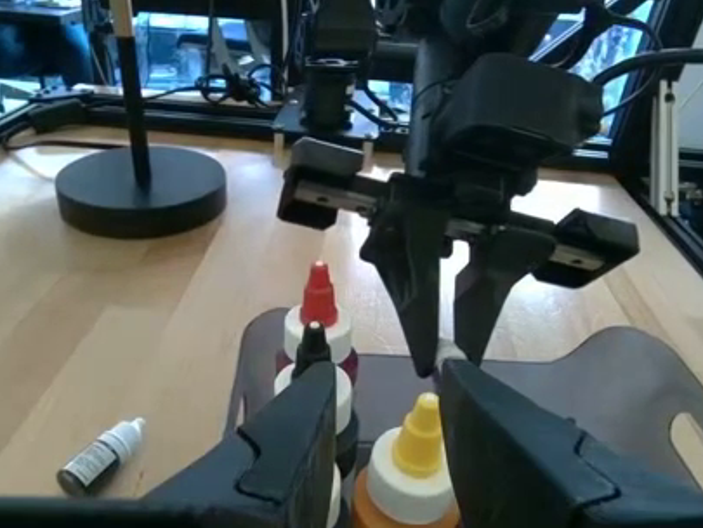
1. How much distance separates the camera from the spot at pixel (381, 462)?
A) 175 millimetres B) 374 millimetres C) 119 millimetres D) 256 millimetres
A
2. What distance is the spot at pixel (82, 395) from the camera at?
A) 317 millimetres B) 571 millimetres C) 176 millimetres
A
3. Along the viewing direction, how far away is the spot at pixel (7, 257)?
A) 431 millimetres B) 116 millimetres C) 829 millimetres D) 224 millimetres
A
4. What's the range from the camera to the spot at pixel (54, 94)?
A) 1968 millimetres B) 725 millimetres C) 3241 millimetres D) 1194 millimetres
B
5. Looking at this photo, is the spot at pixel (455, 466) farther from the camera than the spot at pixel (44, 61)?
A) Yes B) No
B
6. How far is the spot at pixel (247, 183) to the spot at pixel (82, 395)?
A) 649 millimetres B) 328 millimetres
B
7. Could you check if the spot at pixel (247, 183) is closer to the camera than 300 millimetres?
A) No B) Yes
A
